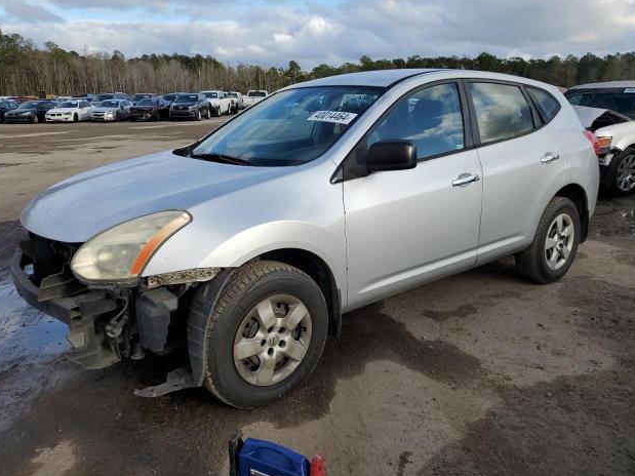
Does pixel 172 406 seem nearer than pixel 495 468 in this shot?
No

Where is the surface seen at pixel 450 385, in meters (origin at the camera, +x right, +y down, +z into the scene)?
(0.78, 0.86, 3.03)

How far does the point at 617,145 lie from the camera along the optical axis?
306 inches

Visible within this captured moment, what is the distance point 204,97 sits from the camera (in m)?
34.5

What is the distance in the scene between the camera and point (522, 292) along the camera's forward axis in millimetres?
4409

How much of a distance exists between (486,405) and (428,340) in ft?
2.63

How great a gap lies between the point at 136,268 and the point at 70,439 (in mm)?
1005

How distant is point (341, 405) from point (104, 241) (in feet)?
4.94

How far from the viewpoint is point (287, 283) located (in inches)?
107

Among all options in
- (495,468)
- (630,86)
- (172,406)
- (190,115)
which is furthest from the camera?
(190,115)

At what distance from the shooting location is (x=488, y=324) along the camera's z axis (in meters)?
3.83

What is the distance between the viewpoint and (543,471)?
2.34 metres

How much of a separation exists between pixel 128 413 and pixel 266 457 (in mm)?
1627

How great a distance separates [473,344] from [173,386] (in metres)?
2.02

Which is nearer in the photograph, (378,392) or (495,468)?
(495,468)

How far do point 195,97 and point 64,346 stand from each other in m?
32.5

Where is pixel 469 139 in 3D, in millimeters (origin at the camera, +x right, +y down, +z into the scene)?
(1062, -693, 3646)

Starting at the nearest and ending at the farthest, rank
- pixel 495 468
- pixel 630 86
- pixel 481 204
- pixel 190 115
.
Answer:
1. pixel 495 468
2. pixel 481 204
3. pixel 630 86
4. pixel 190 115

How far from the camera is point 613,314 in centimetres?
399

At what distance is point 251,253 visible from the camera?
2.58 meters

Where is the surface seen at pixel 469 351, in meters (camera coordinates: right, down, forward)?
(1.01, 0.75, 3.44)

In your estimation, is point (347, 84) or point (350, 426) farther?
point (347, 84)

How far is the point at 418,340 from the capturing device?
3598 mm
